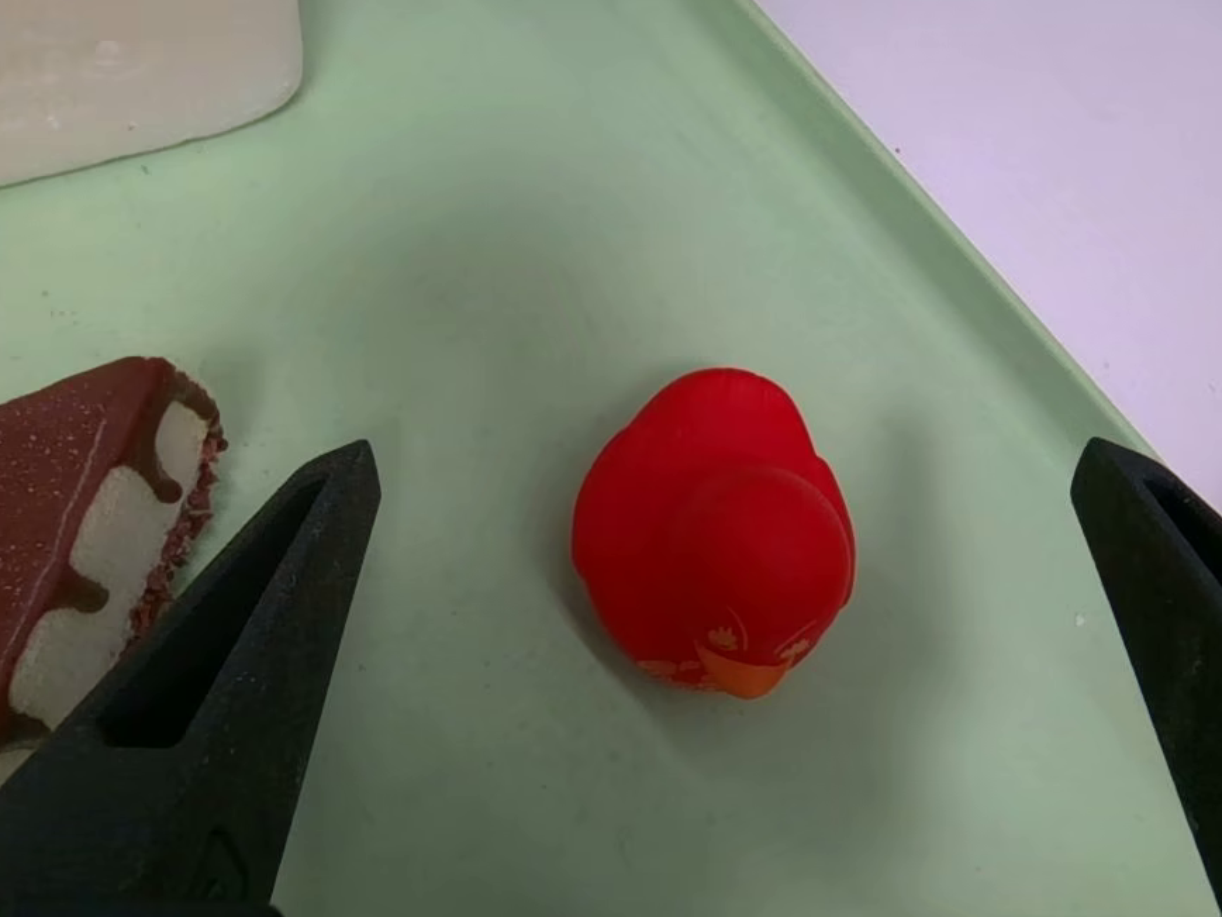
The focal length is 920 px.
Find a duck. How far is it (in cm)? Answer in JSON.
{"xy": [714, 531], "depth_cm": 12.3}
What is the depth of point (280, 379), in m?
0.152
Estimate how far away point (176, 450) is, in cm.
11.8
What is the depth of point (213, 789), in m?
0.072
